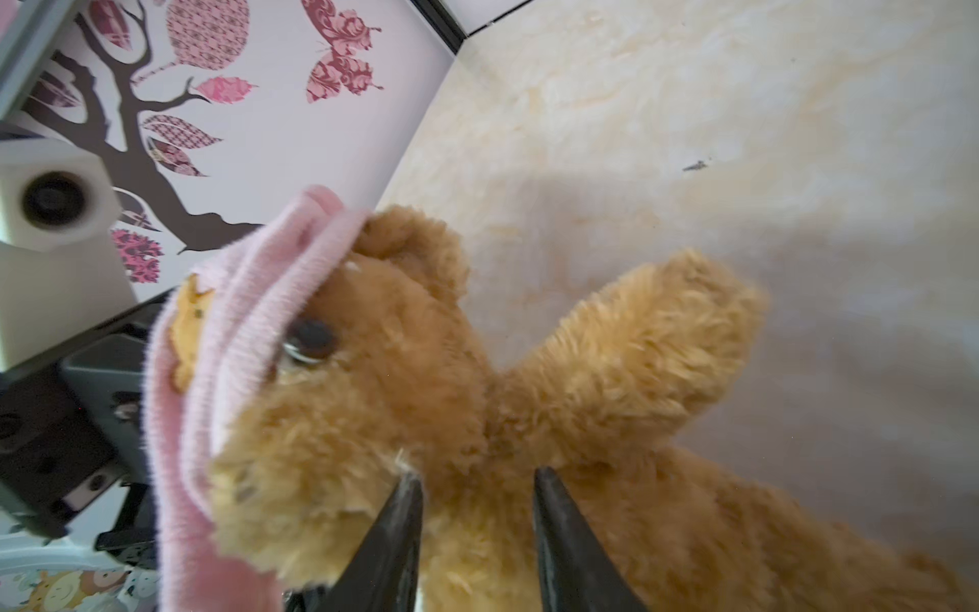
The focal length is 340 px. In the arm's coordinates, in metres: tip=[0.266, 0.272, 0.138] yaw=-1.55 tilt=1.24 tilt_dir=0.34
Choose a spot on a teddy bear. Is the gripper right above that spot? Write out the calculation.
Teddy bear: pixel (395, 400)
Going straight down, the gripper lands at: (516, 495)
Gap right in the picture ≈ -0.015 m
Gap up in the picture ≈ 0.021 m
Picture right, in the arm's axes = (cos(yaw), sin(yaw)) = (cos(-1.55), sin(-1.55)) = (0.021, -1.000)
Picture up, in the arm's axes = (-sin(yaw), cos(yaw)) = (1.000, 0.021)
Move = gap right * picture right + gap up * picture up = -0.015 * (0.021, -1.000) + 0.021 * (1.000, 0.021) = (0.021, 0.015) m
New position = tip + move = (0.266, 0.272) + (0.021, 0.015) = (0.287, 0.287) m
Length of the move = sqrt(0.021^2 + 0.015^2) = 0.026 m
Lined up (within 0.02 m)? 0.026 >= 0.02, so no
